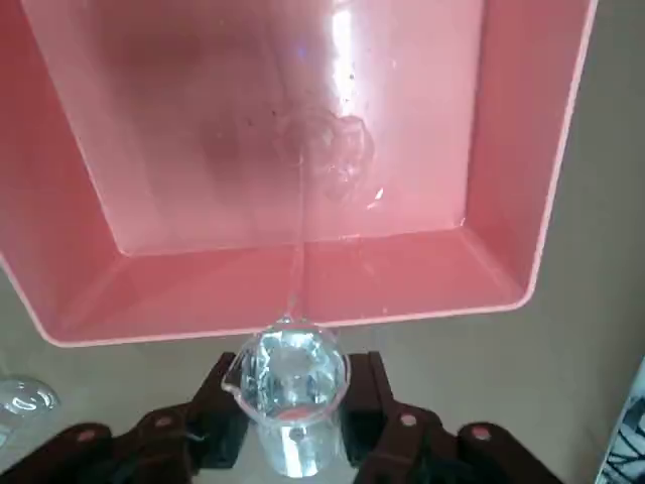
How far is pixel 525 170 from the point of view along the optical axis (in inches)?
9.33

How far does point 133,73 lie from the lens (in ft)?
0.880

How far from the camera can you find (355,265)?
1.013 ft

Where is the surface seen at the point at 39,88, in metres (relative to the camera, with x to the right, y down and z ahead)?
(-0.190, -0.105, 0.257)

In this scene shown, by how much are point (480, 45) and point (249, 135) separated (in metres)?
0.176

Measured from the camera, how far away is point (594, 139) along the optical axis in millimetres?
309

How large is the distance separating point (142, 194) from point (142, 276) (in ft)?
0.219

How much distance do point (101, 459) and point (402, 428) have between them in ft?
0.234

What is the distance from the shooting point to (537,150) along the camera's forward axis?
0.728 feet

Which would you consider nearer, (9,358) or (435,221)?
(435,221)

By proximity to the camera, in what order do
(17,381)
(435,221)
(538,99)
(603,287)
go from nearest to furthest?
(538,99), (435,221), (603,287), (17,381)

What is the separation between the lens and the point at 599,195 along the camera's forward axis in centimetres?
33.3

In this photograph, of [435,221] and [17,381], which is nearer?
[435,221]

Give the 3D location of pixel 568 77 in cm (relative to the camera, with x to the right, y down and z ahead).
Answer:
(12.0, -8.3, 19.0)

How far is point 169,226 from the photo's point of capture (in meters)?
0.327

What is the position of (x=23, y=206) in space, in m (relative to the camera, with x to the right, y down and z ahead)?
(-0.186, -0.025, 0.238)

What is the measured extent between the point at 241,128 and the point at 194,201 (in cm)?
7.3

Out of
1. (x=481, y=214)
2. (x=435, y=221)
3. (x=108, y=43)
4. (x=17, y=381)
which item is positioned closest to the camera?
(x=108, y=43)

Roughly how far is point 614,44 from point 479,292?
0.202m

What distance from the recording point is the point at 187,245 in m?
0.337

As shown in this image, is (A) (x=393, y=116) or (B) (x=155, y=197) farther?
(B) (x=155, y=197)

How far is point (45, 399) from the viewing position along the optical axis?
42.5 centimetres

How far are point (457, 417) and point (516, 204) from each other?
12.70 inches
